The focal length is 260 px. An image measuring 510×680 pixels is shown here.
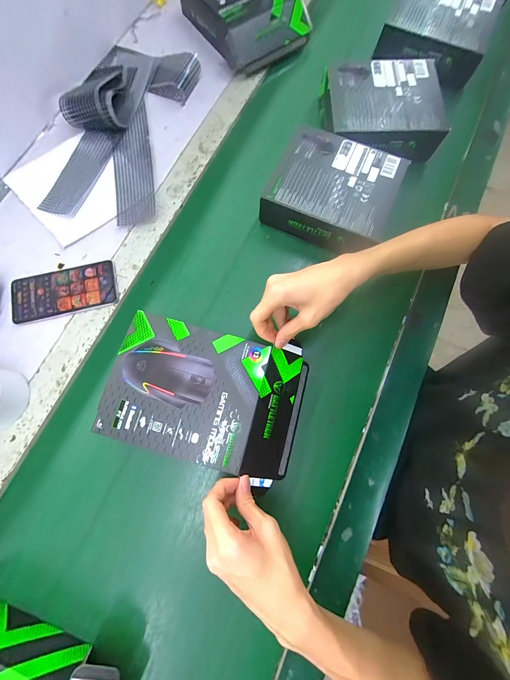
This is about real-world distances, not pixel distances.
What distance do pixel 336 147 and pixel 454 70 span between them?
28.7 cm

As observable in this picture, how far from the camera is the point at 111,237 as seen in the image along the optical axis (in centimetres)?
42.0

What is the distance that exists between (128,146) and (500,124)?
0.682 metres

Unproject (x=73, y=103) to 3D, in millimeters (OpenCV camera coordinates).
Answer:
(-294, -384, 423)

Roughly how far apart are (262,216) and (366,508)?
0.442m

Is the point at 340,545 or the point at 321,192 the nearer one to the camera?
the point at 340,545

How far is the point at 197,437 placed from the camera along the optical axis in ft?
1.000

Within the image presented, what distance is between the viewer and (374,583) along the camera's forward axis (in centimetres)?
46.7

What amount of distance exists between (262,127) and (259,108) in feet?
0.103

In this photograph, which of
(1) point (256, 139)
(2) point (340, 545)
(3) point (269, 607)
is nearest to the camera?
(3) point (269, 607)

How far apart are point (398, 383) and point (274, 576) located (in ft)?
0.911

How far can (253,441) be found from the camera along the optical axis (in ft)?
1.033

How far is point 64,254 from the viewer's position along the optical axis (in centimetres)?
41.6

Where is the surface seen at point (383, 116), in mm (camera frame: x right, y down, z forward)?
(208, -360, 419)

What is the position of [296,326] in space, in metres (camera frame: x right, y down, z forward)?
(0.050, -0.016, 0.310)

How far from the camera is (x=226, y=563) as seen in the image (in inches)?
9.30

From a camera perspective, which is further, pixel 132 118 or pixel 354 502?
pixel 132 118

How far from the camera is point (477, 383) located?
0.389 m

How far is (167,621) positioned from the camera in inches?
12.44

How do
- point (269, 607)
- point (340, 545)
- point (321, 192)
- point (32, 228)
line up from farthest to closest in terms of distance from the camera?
point (32, 228) → point (321, 192) → point (340, 545) → point (269, 607)

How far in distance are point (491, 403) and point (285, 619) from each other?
286 mm

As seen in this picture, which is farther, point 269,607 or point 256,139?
point 256,139

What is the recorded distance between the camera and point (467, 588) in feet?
0.730
